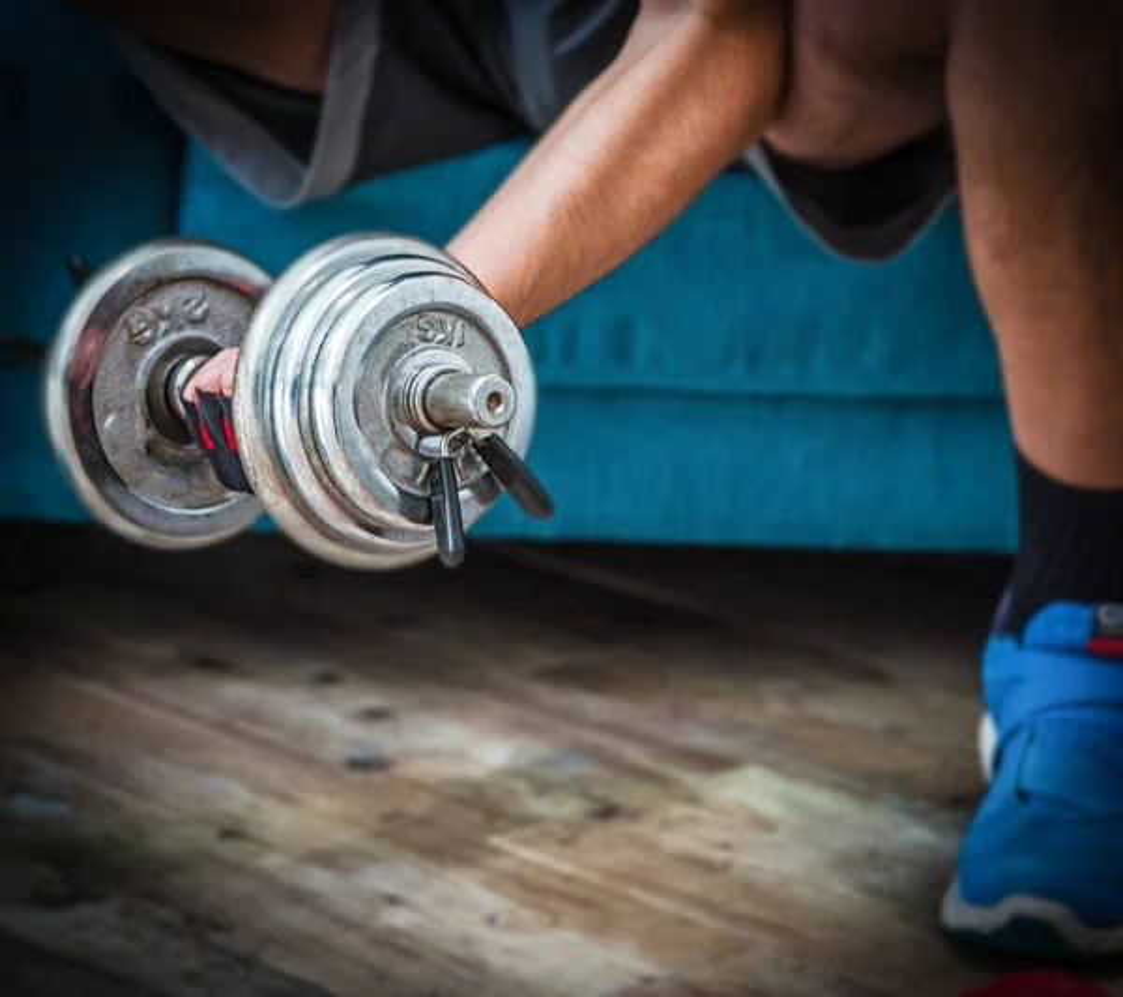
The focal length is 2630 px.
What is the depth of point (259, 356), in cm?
140.7
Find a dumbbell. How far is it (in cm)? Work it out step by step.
Location: (309, 399)
Edge pixels: (43, 384), (534, 414)
Span in pixels = √((534 − 43)² + (414 − 384)²) = 492 px
Real span ≈ 26.5 cm
Depth = focal length × real span / span in pixels = 2630 × 26.5 / 492 = 141.7 cm
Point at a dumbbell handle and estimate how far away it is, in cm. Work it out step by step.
Location: (420, 397)
Edge pixels: (165, 386), (513, 404)
Span in pixels = √((513 − 165)² + (404 − 386)²) = 348 px
Real span ≈ 18.3 cm
Depth = focal length × real span / span in pixels = 2630 × 18.3 / 348 = 138.3 cm
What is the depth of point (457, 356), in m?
1.405
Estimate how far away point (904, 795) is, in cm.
180.8
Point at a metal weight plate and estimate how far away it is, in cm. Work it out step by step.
Location: (350, 399)
Edge pixels: (332, 560), (399, 238)
Span in pixels = √((399 − 332)² + (560 − 238)²) = 329 px
Real span ≈ 17.5 cm
Depth = focal length × real span / span in pixels = 2630 × 17.5 / 329 = 139.9 cm
